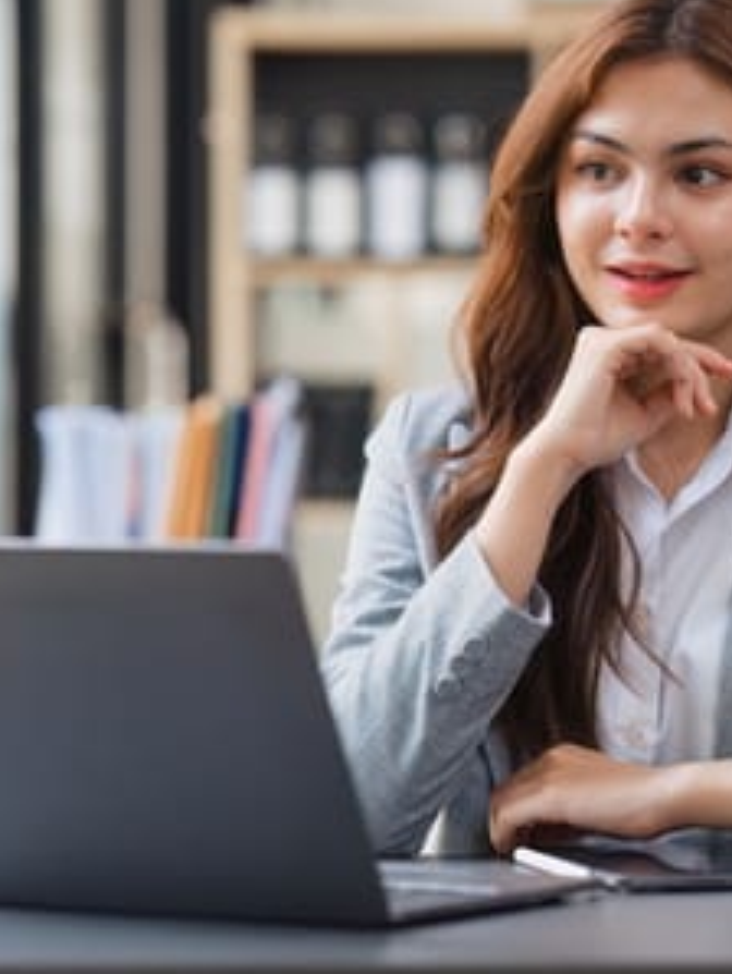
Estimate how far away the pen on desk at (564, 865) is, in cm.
194.0
